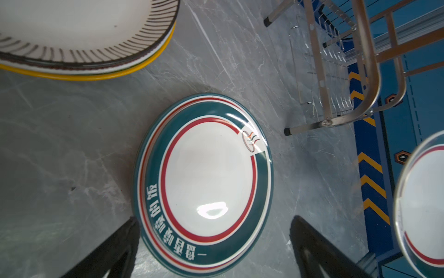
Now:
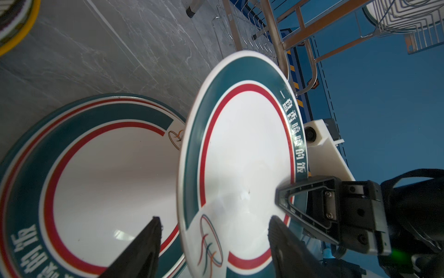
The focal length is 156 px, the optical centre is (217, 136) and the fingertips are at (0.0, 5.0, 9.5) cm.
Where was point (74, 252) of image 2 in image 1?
[173, 212]
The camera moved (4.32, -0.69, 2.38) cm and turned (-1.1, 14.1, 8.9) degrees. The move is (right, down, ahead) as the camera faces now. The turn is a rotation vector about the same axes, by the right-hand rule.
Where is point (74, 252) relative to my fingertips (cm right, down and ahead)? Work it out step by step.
In image 1: (173, 212)
Lens distortion: small
With the camera's turn undone = (173, 212) rotated by (1.1, -14.1, -8.9) degrees = (142, 225)
Shift in x = 142 − 74 = 68 px
Pixels from centre = 142 − 217 = -75 px
Depth = (focal length × move right − pixels from centre × move ahead) / shift = (156 × 4.32 − (-75) × 2.38) / 68 = (673.92 − (-178.5)) / 68 = 852.42 / 68 = 12.5 cm
Right of the camera ≈ -11.5 cm
Down from the camera ≈ 8.8 cm
Offset = (right, down, depth) − fingertips = (-11.5, 8.8, 12.5) − (0.0, 5.0, 9.5) = (-11.5, 3.8, 3.0) cm
Between the fingers? no
